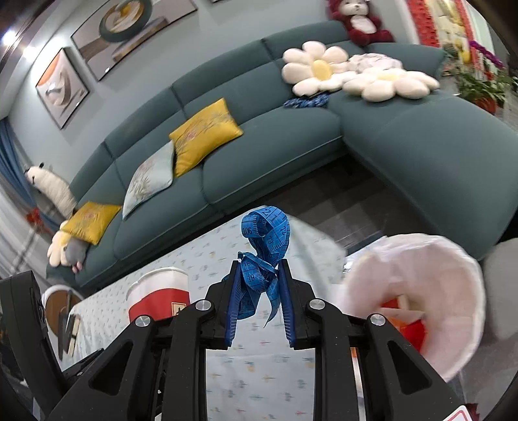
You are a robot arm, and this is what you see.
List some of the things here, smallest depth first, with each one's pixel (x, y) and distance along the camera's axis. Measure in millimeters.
red and white cup: [161, 293], 141 mm
white plush toy: [375, 84], 628 mm
green sofa: [208, 193], 872 mm
blue patterned cloth: [321, 100], 894 mm
yellow pillow: [213, 126], 961 mm
light blue pillow: [155, 175], 981 mm
white plush toy: [312, 69], 1010 mm

